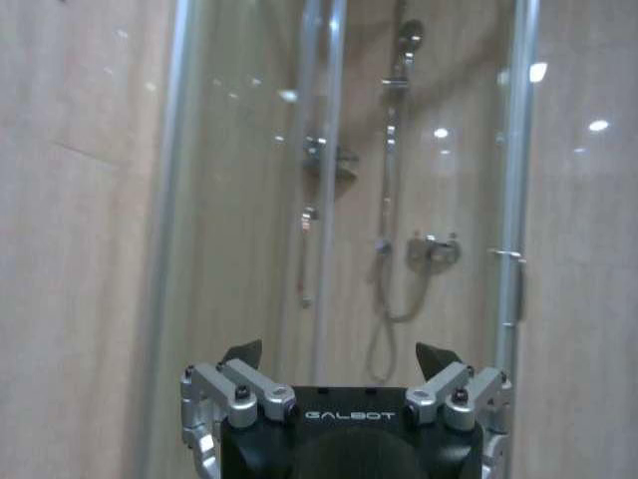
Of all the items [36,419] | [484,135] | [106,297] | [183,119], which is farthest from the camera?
[484,135]

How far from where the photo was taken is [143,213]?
761mm

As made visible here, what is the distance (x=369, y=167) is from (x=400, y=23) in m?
0.481

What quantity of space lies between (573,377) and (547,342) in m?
0.106

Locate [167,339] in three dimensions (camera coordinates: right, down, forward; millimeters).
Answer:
(-379, 183, 780)

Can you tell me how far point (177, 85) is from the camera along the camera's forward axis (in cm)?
80.6

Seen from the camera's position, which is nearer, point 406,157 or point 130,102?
point 130,102

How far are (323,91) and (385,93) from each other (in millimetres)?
826

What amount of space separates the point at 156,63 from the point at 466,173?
1083 millimetres

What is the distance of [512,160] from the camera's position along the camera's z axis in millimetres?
845

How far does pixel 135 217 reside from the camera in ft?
2.443

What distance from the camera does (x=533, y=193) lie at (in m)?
1.135

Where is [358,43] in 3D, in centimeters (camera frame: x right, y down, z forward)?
(15.6, -66.9, 147.9)

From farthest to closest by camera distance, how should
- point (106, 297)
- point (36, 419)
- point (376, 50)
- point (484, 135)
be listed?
point (376, 50) > point (484, 135) > point (106, 297) > point (36, 419)

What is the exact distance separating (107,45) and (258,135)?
1.170ft

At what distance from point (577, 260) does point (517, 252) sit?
449mm

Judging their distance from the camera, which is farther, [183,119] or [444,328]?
[444,328]

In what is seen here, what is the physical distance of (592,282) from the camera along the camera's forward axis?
1076 mm

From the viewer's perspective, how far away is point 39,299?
59.3cm

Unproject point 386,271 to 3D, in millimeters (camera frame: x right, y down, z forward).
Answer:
(257, 101, 1343)

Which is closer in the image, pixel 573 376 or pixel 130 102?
pixel 130 102

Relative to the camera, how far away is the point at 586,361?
1.060 m

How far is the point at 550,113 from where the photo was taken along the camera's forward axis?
3.828 feet
